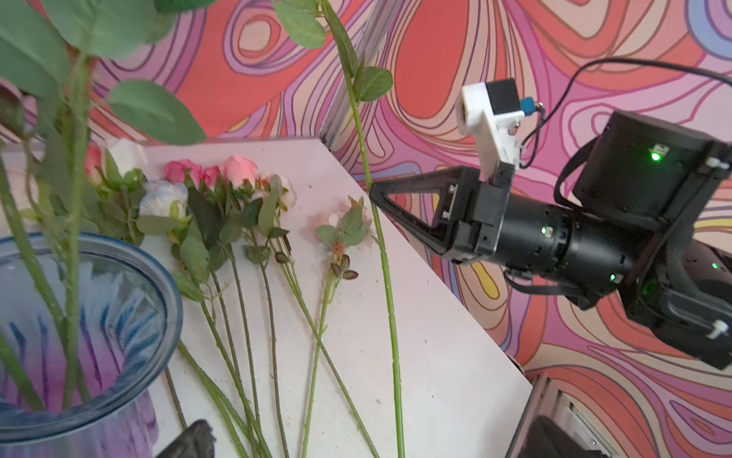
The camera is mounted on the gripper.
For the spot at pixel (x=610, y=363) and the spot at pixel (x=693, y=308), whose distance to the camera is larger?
spot at pixel (x=610, y=363)
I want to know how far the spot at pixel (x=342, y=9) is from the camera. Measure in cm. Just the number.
68.8
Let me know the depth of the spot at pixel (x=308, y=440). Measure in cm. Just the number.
37.3
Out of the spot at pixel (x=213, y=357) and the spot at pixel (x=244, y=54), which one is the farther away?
spot at pixel (x=244, y=54)
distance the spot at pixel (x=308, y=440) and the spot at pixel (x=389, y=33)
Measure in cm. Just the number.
74.1
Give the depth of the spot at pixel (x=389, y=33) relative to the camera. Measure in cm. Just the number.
75.3
